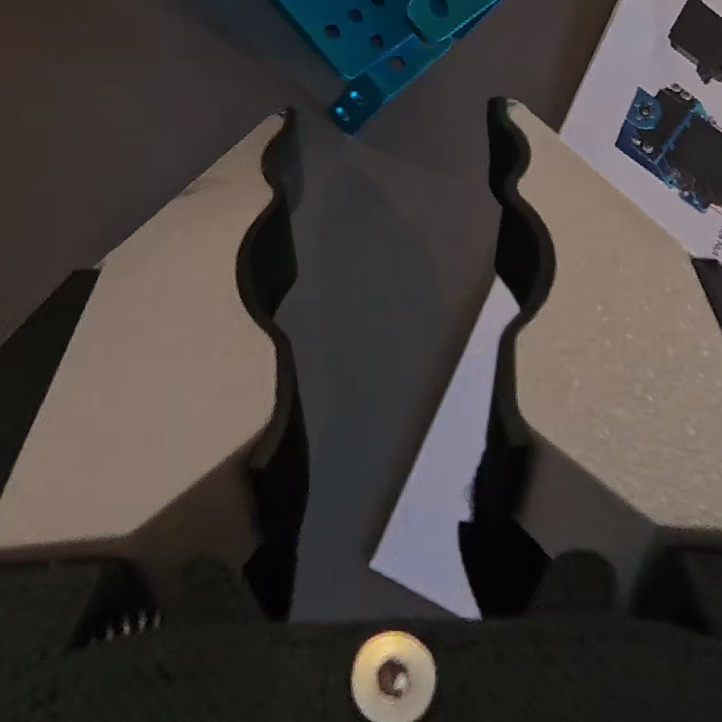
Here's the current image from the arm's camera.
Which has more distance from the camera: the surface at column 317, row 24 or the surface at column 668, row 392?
surface at column 317, row 24
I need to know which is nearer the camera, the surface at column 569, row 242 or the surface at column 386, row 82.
surface at column 569, row 242
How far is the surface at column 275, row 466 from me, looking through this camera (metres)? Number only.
0.078
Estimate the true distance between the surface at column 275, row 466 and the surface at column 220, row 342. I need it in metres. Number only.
0.016
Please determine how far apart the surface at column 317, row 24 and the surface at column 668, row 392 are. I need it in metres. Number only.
0.103
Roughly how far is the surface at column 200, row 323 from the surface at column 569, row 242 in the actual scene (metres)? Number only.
0.048
